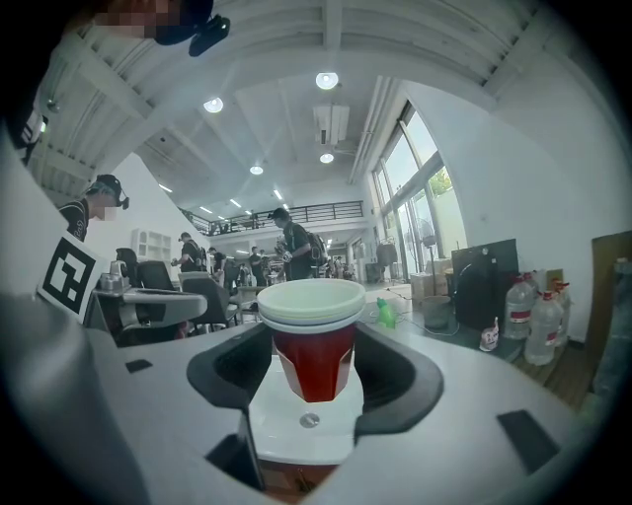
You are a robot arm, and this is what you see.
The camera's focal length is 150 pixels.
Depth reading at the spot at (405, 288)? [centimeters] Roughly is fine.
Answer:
333
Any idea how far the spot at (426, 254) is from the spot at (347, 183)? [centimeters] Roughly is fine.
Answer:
463
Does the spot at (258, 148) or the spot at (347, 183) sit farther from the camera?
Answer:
spot at (347, 183)
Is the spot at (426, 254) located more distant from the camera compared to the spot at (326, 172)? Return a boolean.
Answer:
False
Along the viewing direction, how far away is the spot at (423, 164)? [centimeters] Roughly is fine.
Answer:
259
